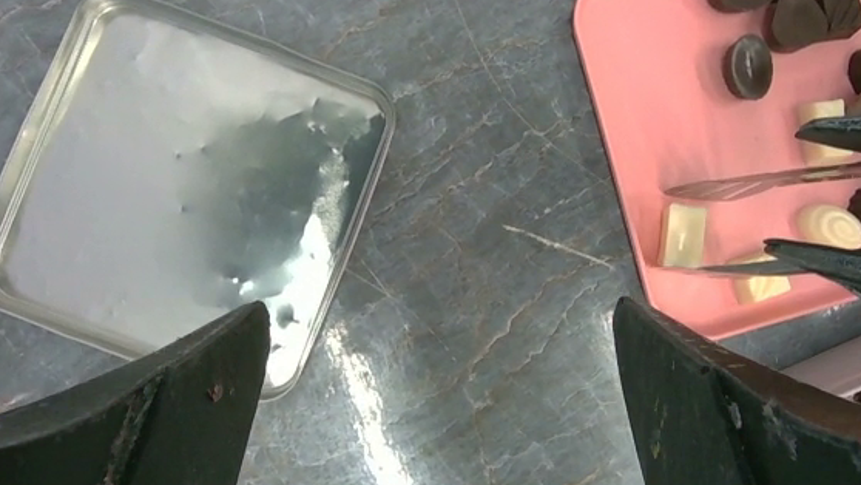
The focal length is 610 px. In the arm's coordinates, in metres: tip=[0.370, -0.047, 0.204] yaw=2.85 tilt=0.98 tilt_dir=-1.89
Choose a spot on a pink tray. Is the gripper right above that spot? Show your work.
Pink tray: pixel (651, 42)
Spot straight below the gripper: (431, 304)
Gap right in the image ≈ 0.130 m
Gap up in the image ≈ 0.153 m
Image right, in the arm's axes = (cos(yaw), sin(yaw)) = (cos(2.85), sin(2.85)) = (-0.958, 0.287)
Image up, in the arm's axes = (-sin(yaw), cos(yaw)) = (-0.287, -0.958)
Move = gap right × image right + gap up × image up = 0.130 × (-0.958, 0.287) + 0.153 × (-0.287, -0.958) = (-0.168, -0.109) m
Target = tip + move = (0.370, -0.047) + (-0.168, -0.109) = (0.202, -0.156) m
Length of the move = √((-0.168)² + (-0.109)²) = 0.200 m
Lined up (within 0.02 m)? 0.200 ≥ 0.02, so no
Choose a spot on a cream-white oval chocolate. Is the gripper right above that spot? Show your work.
Cream-white oval chocolate: pixel (827, 224)
Spot straight below the gripper: (431, 304)
Gap right in the image ≈ 0.225 m
Gap up in the image ≈ 0.044 m
Image right, in the arm's axes = (cos(yaw), sin(yaw)) = (cos(2.85), sin(2.85)) = (-0.958, 0.287)
Image up, in the arm's axes = (-sin(yaw), cos(yaw)) = (-0.287, -0.958)
Move = gap right × image right + gap up × image up = 0.225 × (-0.958, 0.287) + 0.044 × (-0.287, -0.958) = (-0.228, 0.022) m
Target = tip + move = (0.370, -0.047) + (-0.228, 0.022) = (0.142, -0.025) m
Length of the move = √((-0.228)² + 0.022²) = 0.229 m
Lined up (within 0.02 m)? 0.229 ≥ 0.02, so no
